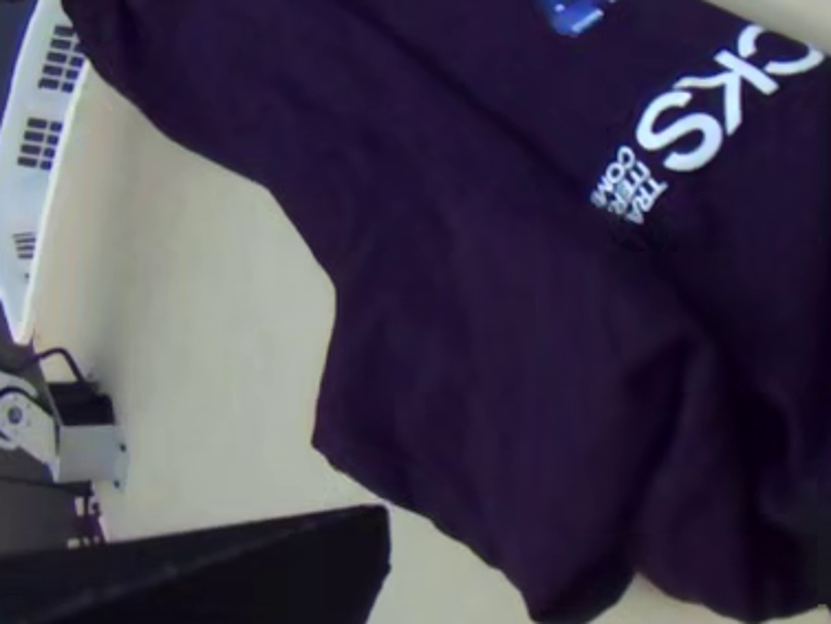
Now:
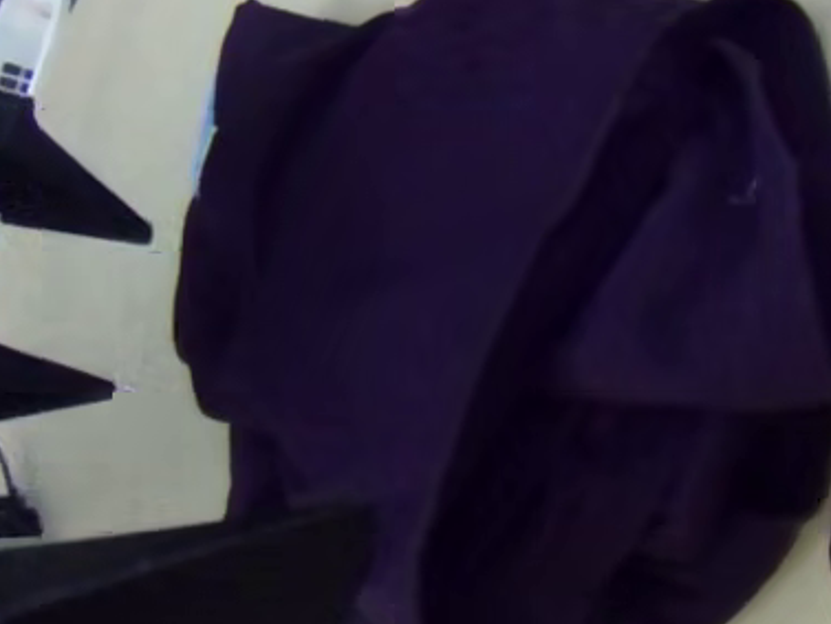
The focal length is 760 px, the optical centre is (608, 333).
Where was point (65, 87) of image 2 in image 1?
out of view
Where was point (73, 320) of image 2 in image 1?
[162, 207]
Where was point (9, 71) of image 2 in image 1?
out of view
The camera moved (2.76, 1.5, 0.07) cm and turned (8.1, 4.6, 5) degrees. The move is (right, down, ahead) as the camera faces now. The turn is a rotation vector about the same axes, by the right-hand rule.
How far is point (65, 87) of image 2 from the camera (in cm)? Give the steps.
In image 1: out of view, so can't triangulate
Depth by eye ≈ 53.6 cm
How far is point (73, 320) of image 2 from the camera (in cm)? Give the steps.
In image 1: (162, 207)
Lens distortion: too large to triangulate
Depth by eye ≈ 46.5 cm
